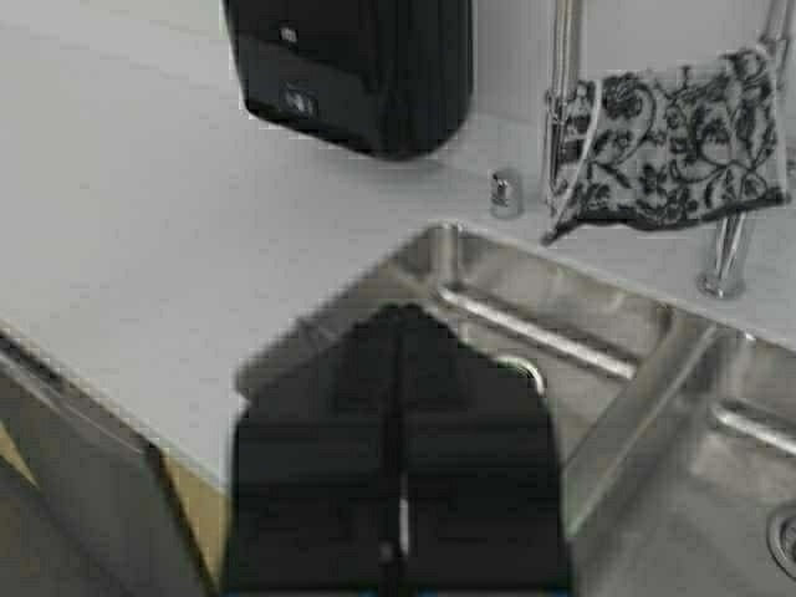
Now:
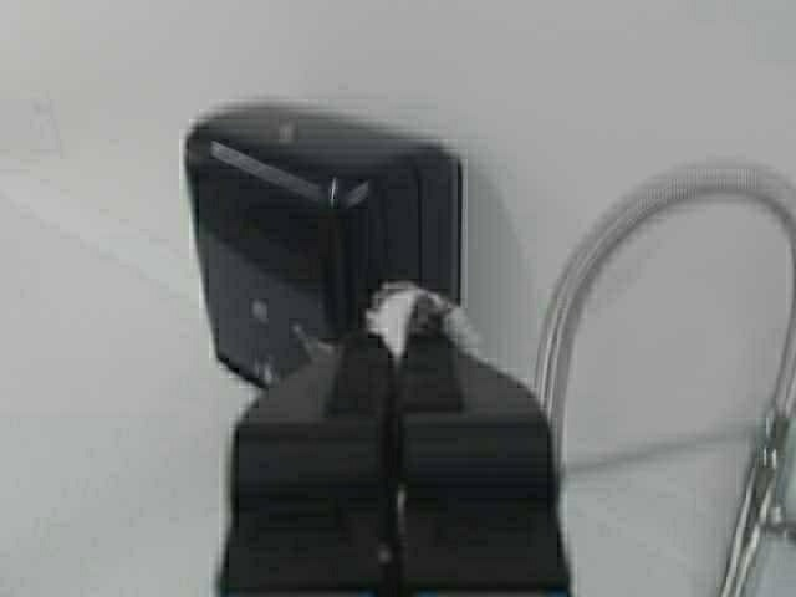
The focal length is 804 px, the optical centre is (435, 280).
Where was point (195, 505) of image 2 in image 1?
[264, 206]
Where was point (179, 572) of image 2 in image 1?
[262, 252]
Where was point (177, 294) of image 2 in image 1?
[206, 52]
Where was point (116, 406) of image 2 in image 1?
[171, 145]
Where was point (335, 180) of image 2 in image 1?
out of view
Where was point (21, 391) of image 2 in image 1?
[80, 143]
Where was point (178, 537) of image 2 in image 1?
[255, 229]
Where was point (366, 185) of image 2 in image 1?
out of view
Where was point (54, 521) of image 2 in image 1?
[140, 229]
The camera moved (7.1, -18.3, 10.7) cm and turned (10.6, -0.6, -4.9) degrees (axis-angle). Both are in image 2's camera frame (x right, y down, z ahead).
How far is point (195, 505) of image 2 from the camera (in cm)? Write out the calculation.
Match in image 1: (264, 206)
Lens distortion: small
With the camera's turn undone = (264, 206) rotated by (-10.6, 0.6, 4.9) degrees = (274, 341)
Disparity in y = 341 - 505 = -164 px
Pixels from centre = 341 - 280 = 61 px
Depth = (focal length * move down - pixels from centre * move ahead) / disparity = (804 * (-18.3) - 61 * 10.7) / (-164) = (-14713.2 - 652.7) / (-164) = -15365.9 / (-164) = 93.7 cm
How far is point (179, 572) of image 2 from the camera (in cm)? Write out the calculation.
Match in image 1: (262, 252)
Lens distortion: small
With the camera's turn undone = (262, 252) rotated by (-10.6, 0.6, 4.9) degrees = (266, 387)
Disparity in y = 387 - 572 = -185 px
Pixels from centre = 387 - 280 = 107 px
Depth = (focal length * move down - pixels from centre * move ahead) / disparity = (804 * (-18.3) - 107 * 10.7) / (-185) = (-14713.2 - 1144.9) / (-185) = -15858.1 / (-185) = 85.7 cm
